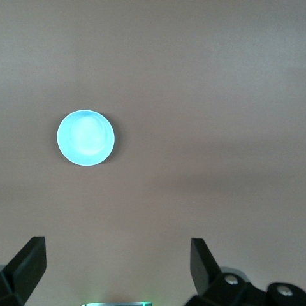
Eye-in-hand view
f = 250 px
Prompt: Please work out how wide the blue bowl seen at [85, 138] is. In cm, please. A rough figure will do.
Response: 12

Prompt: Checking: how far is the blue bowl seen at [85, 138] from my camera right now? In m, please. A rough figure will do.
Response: 0.56

